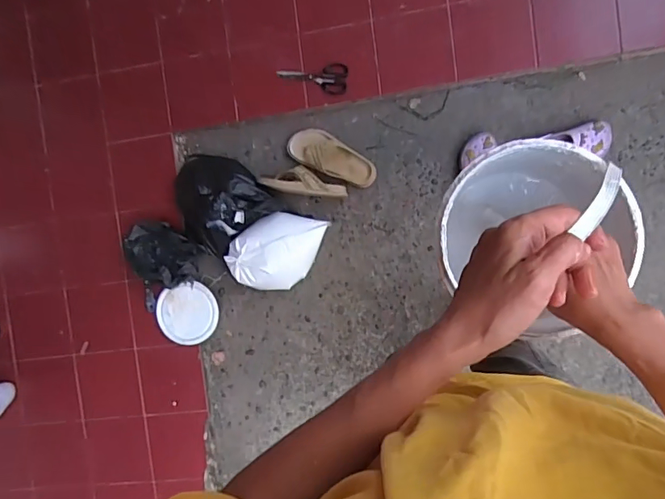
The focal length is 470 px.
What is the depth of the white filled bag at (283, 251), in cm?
133.0
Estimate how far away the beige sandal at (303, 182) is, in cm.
130.2
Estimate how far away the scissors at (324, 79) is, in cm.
129.8
